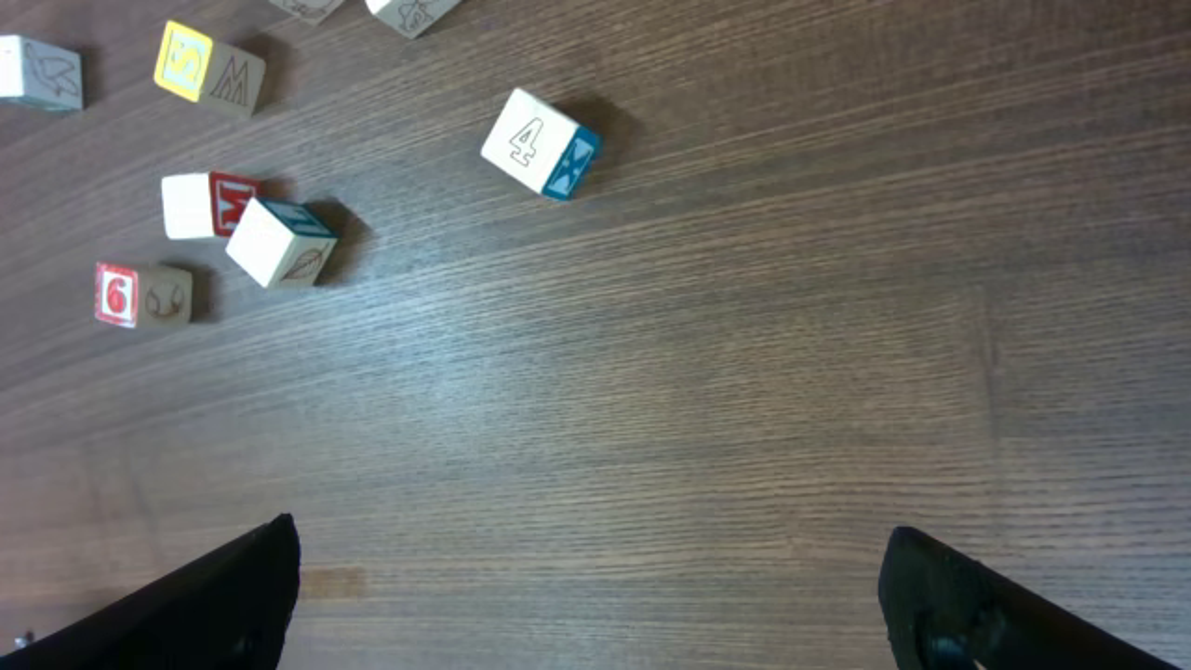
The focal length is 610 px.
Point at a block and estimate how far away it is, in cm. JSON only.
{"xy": [540, 147], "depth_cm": 22.9}
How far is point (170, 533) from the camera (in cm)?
34.7
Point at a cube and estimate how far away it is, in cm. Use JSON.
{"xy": [209, 71], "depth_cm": 27.5}
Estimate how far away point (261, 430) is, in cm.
32.0
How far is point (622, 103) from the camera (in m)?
0.248
